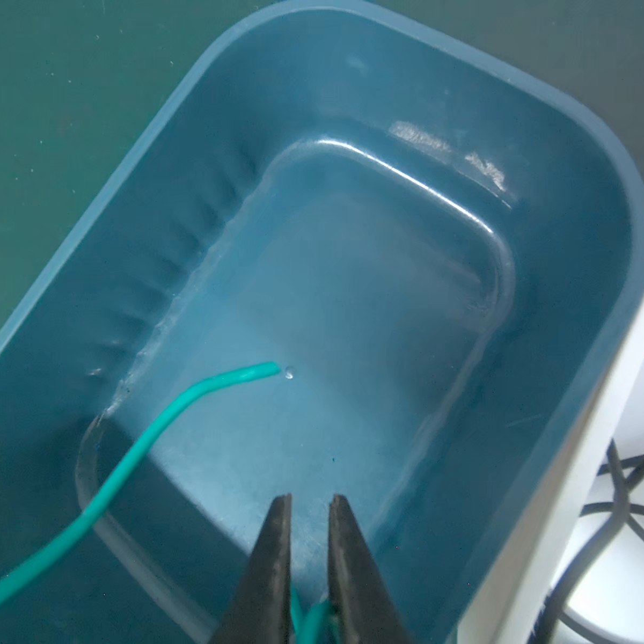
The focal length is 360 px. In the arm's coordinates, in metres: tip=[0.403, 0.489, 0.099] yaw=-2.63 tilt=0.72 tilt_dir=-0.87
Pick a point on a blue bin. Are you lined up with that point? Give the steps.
Blue bin: pixel (600, 167)
Spot straight below the gripper: (328, 469)
Error right in the image ≈ 0.092 m
Error up in the image ≈ 0.093 m
Image right, in the arm's axes = (cos(yaw), sin(yaw)) = (cos(-2.63), sin(-2.63)) = (-0.872, -0.490)
Image up, in the arm's axes = (-sin(yaw), cos(yaw)) = (0.490, -0.872)
Move = error right × image right + error up × image up = 0.092 × (-0.872, -0.490) + 0.093 × (0.490, -0.872) = (-0.035, -0.126) m
Target = tip + move = (0.403, 0.489) + (-0.035, -0.126) = (0.368, 0.363) m
Distance to move = √((-0.035)² + (-0.126)²) = 0.131 m
Lined up (within 0.02 m)? 0.131 ≥ 0.02, so no
